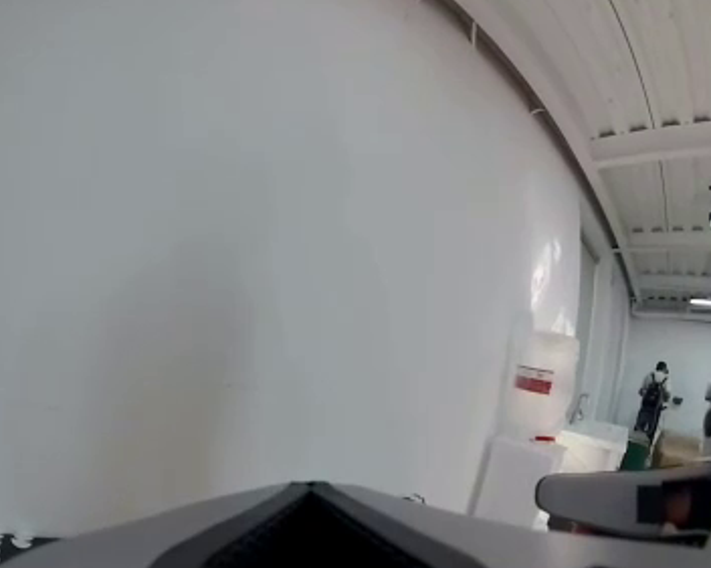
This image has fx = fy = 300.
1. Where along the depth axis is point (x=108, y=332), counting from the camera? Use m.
Approximately 0.416 meters
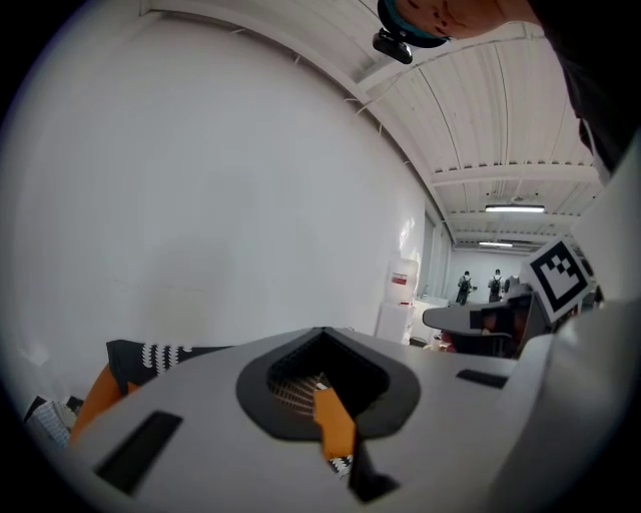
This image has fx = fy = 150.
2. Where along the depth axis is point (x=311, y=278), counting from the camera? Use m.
Approximately 0.888 meters
